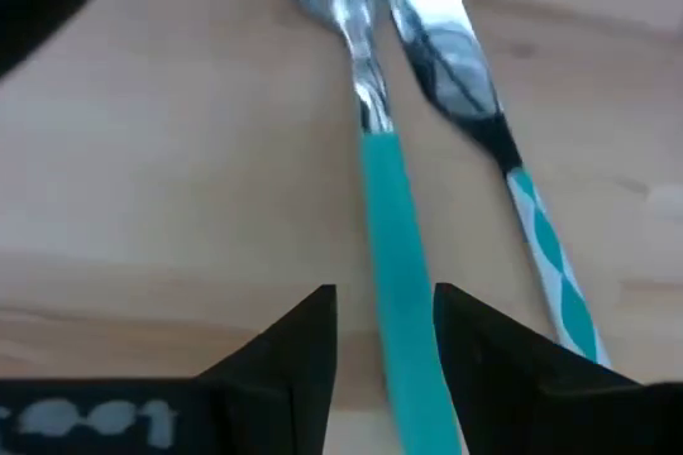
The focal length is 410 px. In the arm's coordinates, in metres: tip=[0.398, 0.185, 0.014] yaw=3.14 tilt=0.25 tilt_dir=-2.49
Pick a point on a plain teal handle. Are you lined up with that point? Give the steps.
Plain teal handle: at (391, 303)
Where the gripper would land: (378, 286)
Error right in the picture ≈ 0.004 m
Error up in the picture ≈ -0.005 m
Picture right, in the arm's axes = (cos(yaw), sin(yaw)) = (cos(3.14), sin(3.14)) = (-1.000, 0.002)
Picture up, in the arm's axes = (-sin(yaw), cos(yaw)) = (-0.002, -1.000)
Move = error right * picture right + error up * picture up = 0.004 * (-1.000, 0.002) + (-0.005) * (-0.002, -1.000) = (-0.004, 0.005) m
Goal = tip + move = (0.398, 0.185) + (-0.004, 0.005) = (0.394, 0.190) m
Length of the move = sqrt((-0.004)^2 + 0.005^2) = 0.006 m
Lined up (within 0.02 m)? 0.006 < 0.02, so yes
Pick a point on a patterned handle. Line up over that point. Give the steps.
Patterned handle: at (553, 273)
Where the gripper would land: (378, 286)
Error right in the picture ≈ 0.063 m
Error up in the picture ≈ -0.001 m
Picture right, in the arm's axes = (cos(yaw), sin(yaw)) = (cos(3.14), sin(3.14)) = (-1.000, 0.002)
Picture up, in the arm's axes = (-sin(yaw), cos(yaw)) = (-0.002, -1.000)
Move = error right * picture right + error up * picture up = 0.063 * (-1.000, 0.002) + (-0.001) * (-0.002, -1.000) = (-0.063, 0.001) m
Goal = tip + move = (0.398, 0.185) + (-0.063, 0.001) = (0.335, 0.186) m
Length of the move = sqrt((-0.063)^2 + 0.001^2) = 0.063 m
Lined up to begin with (within 0.02 m)? 0.063 >= 0.02, so no
